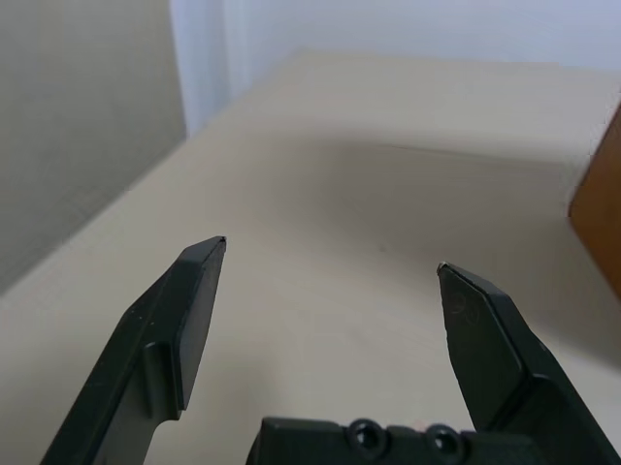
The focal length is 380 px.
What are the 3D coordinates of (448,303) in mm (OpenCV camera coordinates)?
(37, 19, 101)

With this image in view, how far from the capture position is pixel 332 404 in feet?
0.53

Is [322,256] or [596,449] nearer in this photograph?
[596,449]

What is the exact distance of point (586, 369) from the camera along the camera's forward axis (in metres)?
0.18

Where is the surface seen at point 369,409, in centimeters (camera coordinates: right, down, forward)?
(2.5, 7.4, 15.9)

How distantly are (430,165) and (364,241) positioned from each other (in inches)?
5.18

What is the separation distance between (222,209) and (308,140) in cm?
13.6

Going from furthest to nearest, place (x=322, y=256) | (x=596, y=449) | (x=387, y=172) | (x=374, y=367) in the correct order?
(x=387, y=172)
(x=322, y=256)
(x=374, y=367)
(x=596, y=449)

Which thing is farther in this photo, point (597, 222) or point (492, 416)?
point (597, 222)

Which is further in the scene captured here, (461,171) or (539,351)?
(461,171)

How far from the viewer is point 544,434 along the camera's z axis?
68 millimetres

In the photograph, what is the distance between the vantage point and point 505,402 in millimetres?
73

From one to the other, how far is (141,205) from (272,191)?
0.327 ft

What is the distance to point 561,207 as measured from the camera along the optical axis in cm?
28.6

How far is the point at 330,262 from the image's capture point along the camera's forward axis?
23.3 cm

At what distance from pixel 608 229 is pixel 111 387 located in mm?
281

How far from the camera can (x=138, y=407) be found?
0.07m

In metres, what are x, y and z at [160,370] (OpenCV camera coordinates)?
(-0.027, 0.025, 0.069)

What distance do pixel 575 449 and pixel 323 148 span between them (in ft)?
1.06

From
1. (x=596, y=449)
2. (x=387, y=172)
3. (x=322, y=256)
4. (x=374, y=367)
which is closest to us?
(x=596, y=449)

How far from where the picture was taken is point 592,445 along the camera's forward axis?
61 mm

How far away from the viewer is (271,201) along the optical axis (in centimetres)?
29.0

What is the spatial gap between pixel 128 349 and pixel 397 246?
200mm
